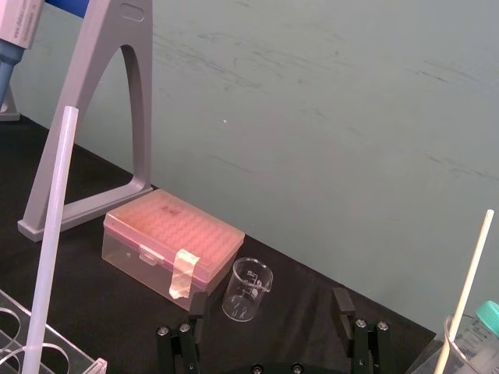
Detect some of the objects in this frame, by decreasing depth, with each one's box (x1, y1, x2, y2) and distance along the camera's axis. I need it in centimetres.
- gray pipette stand: [0, 87, 20, 122]; 48.8 cm
- small glass beaker: [222, 258, 273, 322]; 30.8 cm
- pink pipette tip box: [102, 190, 244, 309]; 27.5 cm
- gray pipette stand: [18, 0, 153, 242]; 26.0 cm
- white plastic tube: [22, 107, 79, 374]; 14.9 cm

